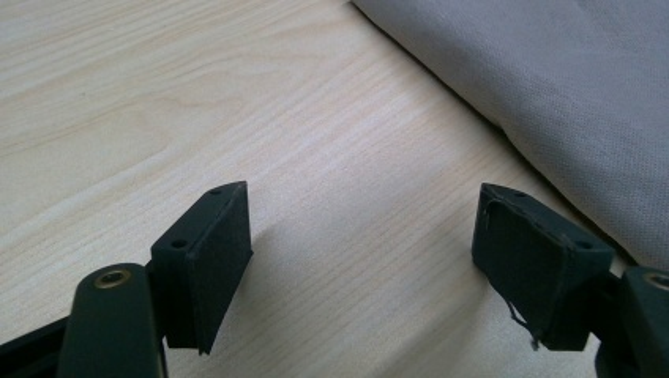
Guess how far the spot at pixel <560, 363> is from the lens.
Approximately 8.8 centimeters
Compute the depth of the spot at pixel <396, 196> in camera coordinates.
Approximately 11.4 centimeters
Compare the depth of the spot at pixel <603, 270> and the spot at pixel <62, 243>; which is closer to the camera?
The spot at pixel <603, 270>
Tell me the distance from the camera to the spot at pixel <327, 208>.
Approximately 11.2 centimeters
